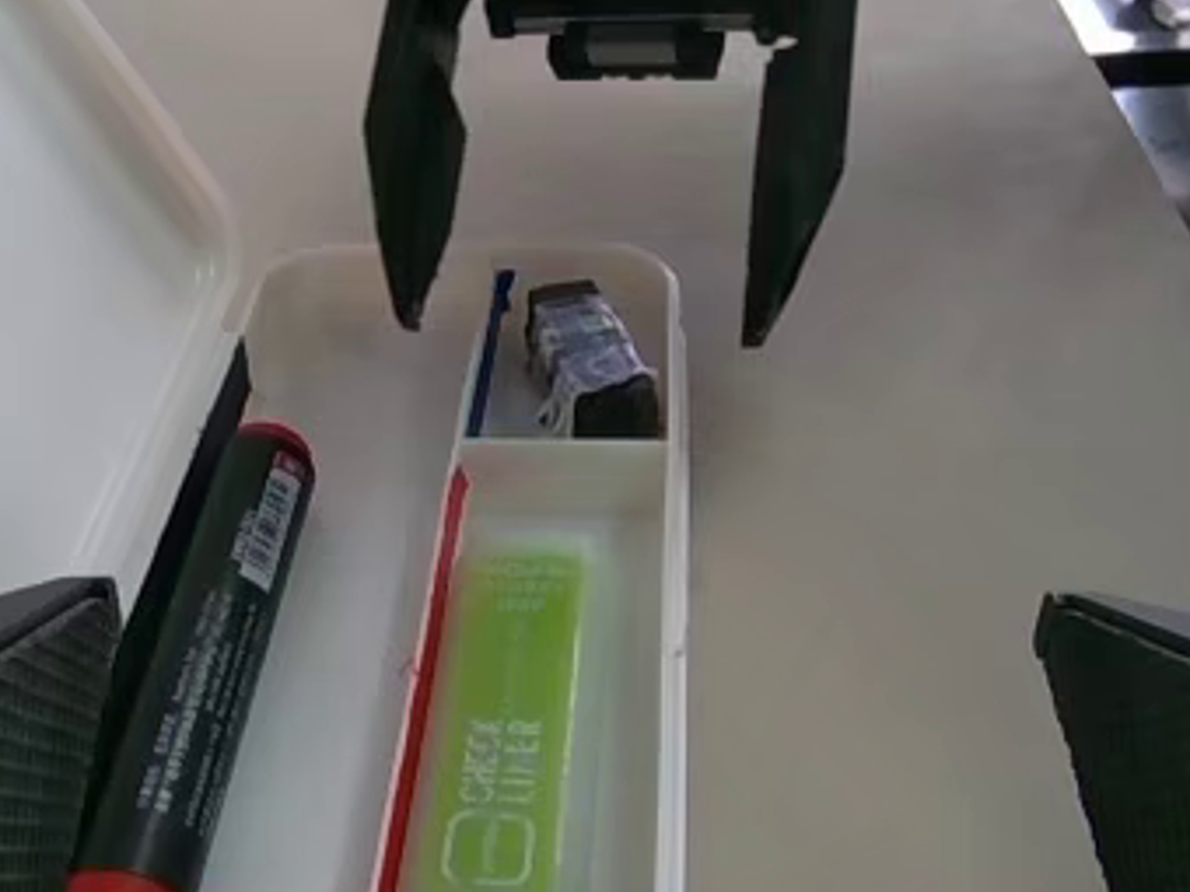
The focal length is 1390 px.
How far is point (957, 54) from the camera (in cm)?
35.8
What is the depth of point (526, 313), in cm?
28.3
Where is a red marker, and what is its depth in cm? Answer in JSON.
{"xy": [145, 851], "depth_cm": 18.5}
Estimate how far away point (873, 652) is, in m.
0.224
